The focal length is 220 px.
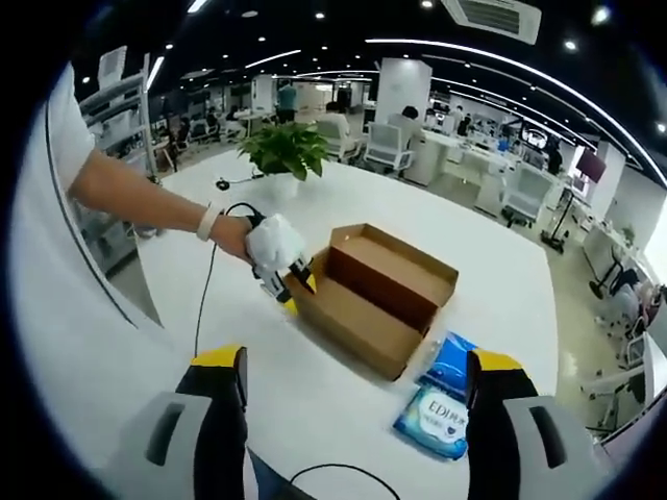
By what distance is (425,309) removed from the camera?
0.424 meters

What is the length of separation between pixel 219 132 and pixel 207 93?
1289mm

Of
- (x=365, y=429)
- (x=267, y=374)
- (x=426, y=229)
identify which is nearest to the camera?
(x=365, y=429)

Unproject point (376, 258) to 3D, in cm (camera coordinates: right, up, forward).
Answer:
(7.4, -1.2, 56.2)

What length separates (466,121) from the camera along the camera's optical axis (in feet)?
14.741

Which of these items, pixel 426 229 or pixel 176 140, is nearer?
pixel 426 229

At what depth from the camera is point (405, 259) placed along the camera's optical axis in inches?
22.68

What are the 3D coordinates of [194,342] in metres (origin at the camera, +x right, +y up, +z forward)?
(-0.345, -0.198, 0.377)

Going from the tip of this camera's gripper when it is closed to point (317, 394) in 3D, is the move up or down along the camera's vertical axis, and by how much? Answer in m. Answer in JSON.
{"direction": "down", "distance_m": 0.200}

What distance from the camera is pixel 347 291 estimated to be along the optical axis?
0.533 metres

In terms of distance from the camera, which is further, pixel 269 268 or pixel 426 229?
pixel 426 229

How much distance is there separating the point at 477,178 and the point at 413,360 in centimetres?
468.3

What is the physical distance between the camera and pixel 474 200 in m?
3.027

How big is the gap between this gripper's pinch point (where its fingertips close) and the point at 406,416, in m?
0.272

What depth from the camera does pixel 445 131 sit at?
186.88 inches

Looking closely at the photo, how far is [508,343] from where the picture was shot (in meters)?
0.419

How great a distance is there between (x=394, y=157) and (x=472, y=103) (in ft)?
13.860

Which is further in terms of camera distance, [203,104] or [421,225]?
[203,104]

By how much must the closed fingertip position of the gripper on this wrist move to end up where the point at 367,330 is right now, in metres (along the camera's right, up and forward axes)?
(0.030, -0.109, 0.323)

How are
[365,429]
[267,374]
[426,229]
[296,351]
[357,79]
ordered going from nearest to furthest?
[365,429] < [267,374] < [296,351] < [426,229] < [357,79]

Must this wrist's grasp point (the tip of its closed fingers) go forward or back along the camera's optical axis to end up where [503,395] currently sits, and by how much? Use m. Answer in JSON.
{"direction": "back", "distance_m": 0.075}

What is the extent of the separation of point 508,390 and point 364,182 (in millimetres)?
1099

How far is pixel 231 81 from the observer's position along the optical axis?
13.208 feet

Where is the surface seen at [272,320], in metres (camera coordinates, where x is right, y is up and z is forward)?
(-0.167, -0.147, 0.454)

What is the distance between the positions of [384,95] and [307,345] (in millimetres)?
6212

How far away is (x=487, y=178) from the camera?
247.8cm

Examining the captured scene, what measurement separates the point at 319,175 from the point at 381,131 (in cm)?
210.8
